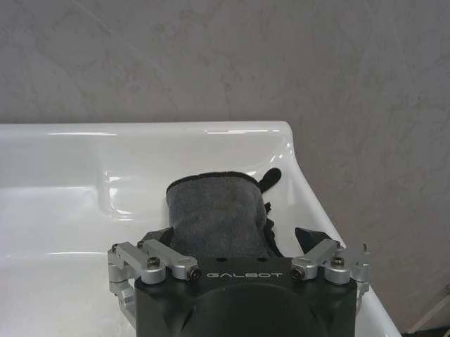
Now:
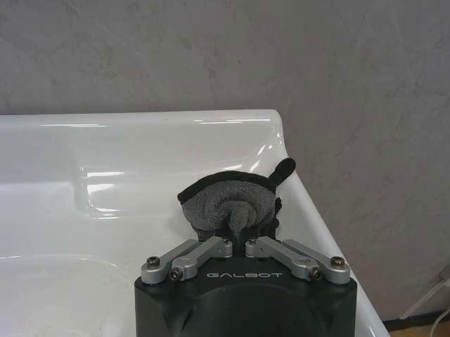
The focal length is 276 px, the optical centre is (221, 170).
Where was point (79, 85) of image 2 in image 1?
[106, 97]
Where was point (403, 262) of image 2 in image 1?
[410, 274]
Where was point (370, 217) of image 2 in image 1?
[376, 226]
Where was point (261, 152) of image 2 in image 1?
[272, 160]
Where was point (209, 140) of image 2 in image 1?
[224, 148]
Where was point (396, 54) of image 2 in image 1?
[399, 71]
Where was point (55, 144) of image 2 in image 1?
[82, 151]
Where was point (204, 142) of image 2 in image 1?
[220, 150]
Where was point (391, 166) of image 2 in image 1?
[396, 177]
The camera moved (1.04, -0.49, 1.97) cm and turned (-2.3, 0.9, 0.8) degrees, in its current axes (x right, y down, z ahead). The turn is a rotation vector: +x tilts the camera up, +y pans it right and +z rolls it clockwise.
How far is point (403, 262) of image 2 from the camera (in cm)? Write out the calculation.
Same point in image 1: (410, 274)
Lens distortion: small
Without the rotation = (410, 274) rotated by (2.3, -0.9, -0.8) degrees = (402, 258)
Shift in y = 258 - 262 = -4 px, too small to triangulate
Estimated depth ≈ 64.2 cm
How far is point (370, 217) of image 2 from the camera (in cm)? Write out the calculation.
Same point in image 1: (376, 226)
Lens distortion: small
Without the rotation = (376, 226) rotated by (2.3, -0.9, -0.8) degrees = (370, 212)
Shift in y = 212 - 217 = -5 px, too small to triangulate
Estimated depth ≈ 50.2 cm
